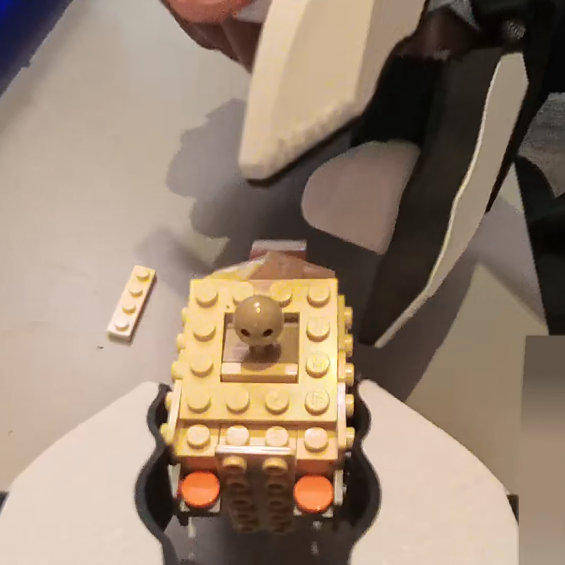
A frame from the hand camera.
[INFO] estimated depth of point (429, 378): 212 mm
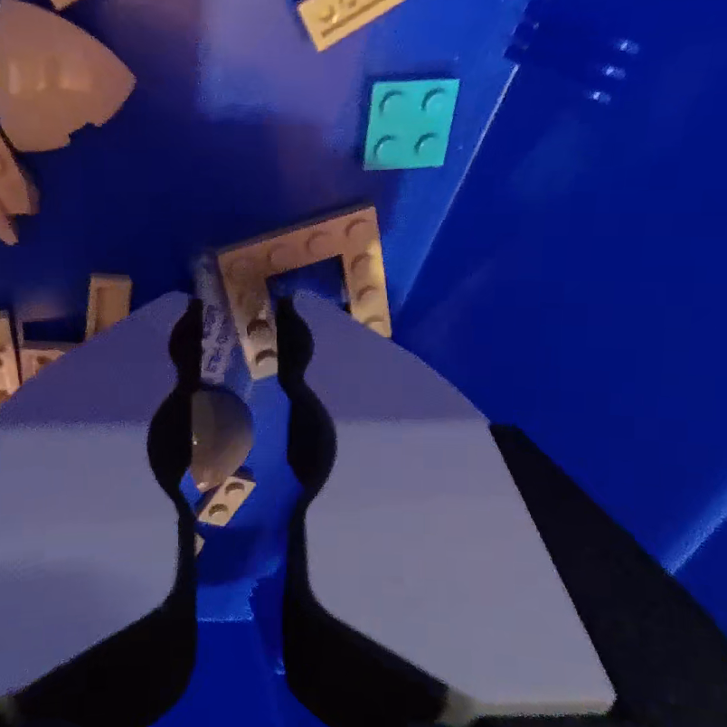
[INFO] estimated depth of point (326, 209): 143 mm
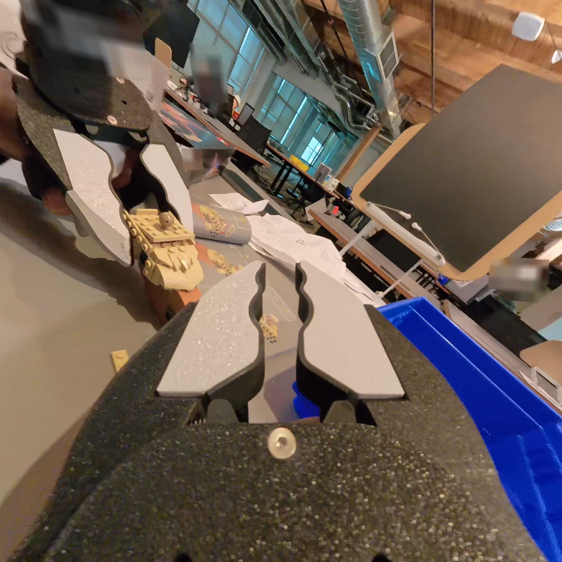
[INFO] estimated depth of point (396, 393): 64 mm
